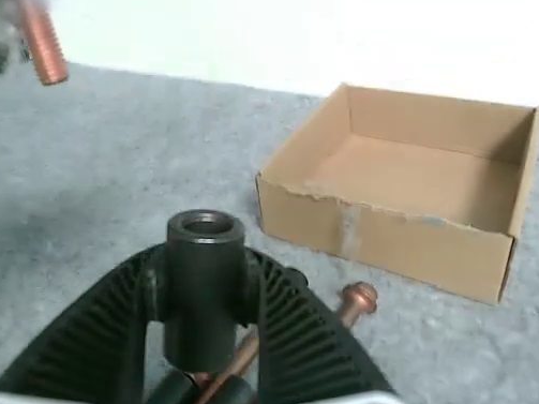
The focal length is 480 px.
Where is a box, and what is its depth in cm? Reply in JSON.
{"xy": [388, 230], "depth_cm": 27.8}
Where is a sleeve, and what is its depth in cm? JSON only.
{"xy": [204, 263], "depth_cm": 10.8}
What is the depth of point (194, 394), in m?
0.242
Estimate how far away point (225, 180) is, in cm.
40.6
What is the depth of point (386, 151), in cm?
40.6
